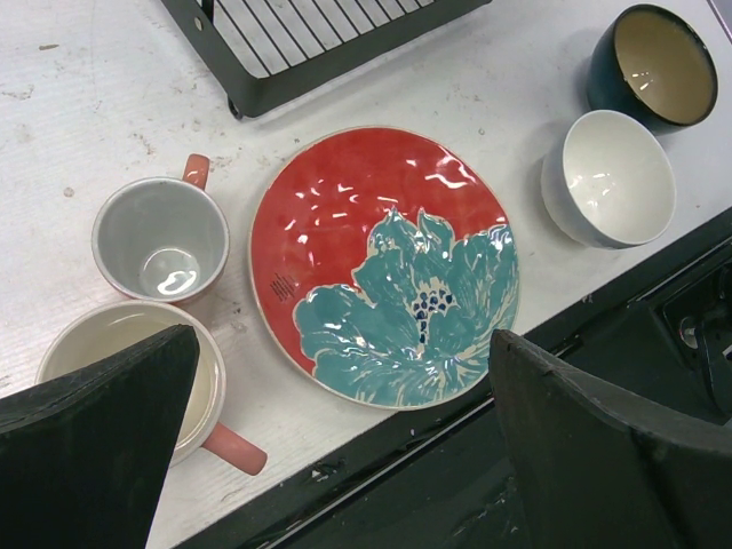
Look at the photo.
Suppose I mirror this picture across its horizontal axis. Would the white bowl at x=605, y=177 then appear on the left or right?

right

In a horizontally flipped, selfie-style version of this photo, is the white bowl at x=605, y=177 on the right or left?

left

